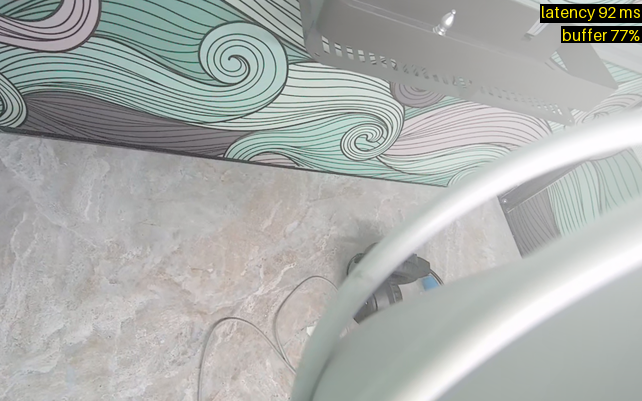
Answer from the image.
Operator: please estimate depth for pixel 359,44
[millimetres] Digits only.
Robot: 354
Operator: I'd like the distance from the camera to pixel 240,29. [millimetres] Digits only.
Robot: 499
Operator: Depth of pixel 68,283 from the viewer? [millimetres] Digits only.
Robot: 460
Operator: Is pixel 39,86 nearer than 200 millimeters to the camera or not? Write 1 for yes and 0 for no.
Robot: 0
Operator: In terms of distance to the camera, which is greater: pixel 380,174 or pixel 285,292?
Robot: pixel 380,174
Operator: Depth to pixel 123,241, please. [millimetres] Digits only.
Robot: 518
